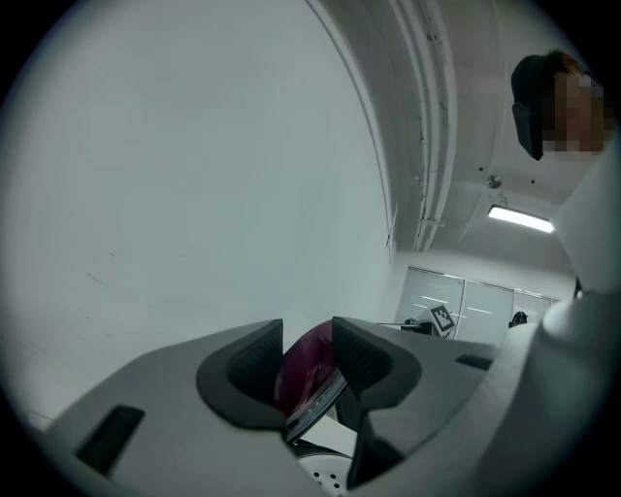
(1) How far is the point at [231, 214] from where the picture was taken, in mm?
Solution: roughly 231 mm
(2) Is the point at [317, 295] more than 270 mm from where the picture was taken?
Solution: yes
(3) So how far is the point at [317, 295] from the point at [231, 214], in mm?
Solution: roughly 399 mm
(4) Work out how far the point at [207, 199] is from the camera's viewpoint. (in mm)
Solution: roughly 194 mm
